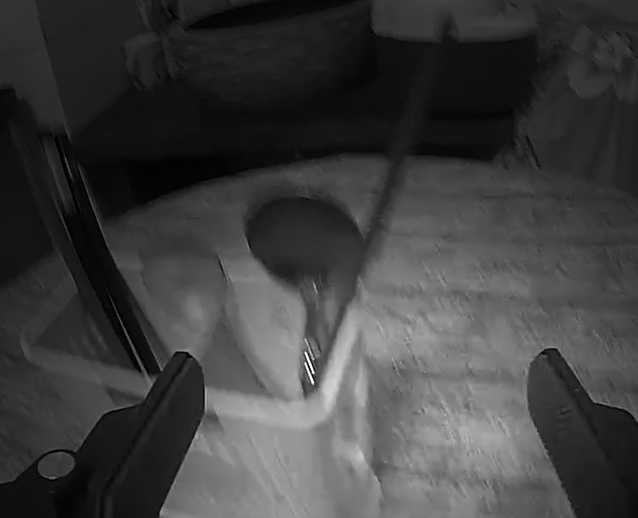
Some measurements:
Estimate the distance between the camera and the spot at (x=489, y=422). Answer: 31.8cm
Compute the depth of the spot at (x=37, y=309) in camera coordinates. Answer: 48.5cm
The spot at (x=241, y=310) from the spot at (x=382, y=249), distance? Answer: 26.0cm
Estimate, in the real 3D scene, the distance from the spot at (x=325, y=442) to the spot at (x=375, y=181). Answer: 43.5cm
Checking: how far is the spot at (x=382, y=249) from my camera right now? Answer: 48.4cm
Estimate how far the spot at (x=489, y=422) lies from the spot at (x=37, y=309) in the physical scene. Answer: 43.0cm
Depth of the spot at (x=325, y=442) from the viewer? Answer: 18.0cm
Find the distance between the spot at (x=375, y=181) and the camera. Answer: 58.3cm
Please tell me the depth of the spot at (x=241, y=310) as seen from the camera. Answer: 24.4cm
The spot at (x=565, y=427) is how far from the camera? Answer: 9.2cm
